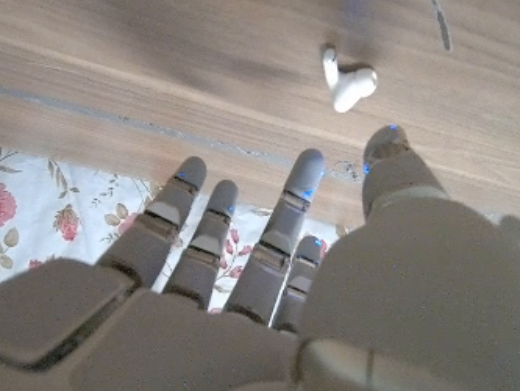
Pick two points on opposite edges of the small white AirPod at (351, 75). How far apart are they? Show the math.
Actual span ≈ 2.2 cm
Endpoints: (326, 82), (372, 70)
Span in the image = √((372 − 326)² + (82 − 70)²) = 48 px
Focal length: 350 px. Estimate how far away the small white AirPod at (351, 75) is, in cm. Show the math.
Depth = focal length × actual span ÷ span in the image = 350 × 2.2 ÷ 48 = 16.0 cm
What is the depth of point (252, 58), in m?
0.172
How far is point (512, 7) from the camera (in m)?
0.116
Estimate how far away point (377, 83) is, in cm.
17.2
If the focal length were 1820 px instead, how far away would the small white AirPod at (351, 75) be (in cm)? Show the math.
Depth = focal length × actual span ÷ span in the image = 1820 × 2.2 ÷ 48 = 83.4 cm
